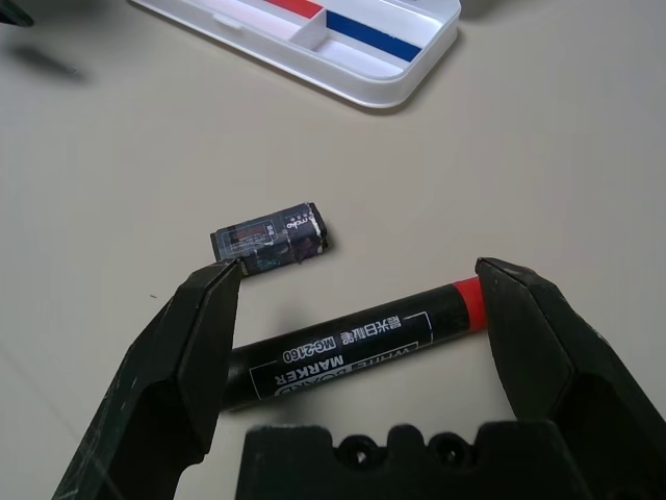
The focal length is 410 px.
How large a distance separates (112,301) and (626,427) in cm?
15.9

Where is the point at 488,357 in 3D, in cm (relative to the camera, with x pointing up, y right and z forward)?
(-3.8, 5.7, 14.5)

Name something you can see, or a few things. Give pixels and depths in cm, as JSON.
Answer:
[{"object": "marker", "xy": [349, 349], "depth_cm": 13.1}]

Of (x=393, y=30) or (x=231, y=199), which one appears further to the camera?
(x=393, y=30)

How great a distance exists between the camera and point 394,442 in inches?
2.42

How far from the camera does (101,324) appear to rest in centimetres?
15.2

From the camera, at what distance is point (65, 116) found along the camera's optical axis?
20.2 centimetres

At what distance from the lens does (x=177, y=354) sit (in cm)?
7.8

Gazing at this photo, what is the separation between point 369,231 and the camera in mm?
170

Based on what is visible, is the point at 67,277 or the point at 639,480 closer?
the point at 639,480

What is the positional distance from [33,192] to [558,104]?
251 mm

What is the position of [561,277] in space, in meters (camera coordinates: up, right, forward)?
(-0.011, 0.091, 0.159)

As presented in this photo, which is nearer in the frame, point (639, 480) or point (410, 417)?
point (639, 480)

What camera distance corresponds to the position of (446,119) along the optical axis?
19.8cm

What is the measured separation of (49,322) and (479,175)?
0.604 ft

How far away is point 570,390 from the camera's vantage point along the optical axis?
7.7cm

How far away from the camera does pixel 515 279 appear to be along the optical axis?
0.102 meters

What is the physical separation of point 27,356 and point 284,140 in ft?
0.440
